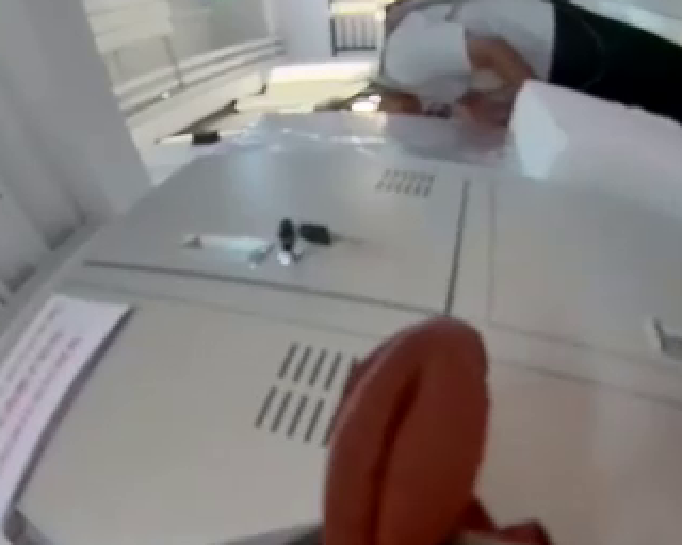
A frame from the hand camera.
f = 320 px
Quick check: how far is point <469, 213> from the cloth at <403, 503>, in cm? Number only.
31.4
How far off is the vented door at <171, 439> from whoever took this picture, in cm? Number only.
16.9
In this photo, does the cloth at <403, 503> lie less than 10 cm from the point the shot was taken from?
yep
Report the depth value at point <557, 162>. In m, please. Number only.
0.420
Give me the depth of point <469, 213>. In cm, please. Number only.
32.9
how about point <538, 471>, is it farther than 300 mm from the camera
nope
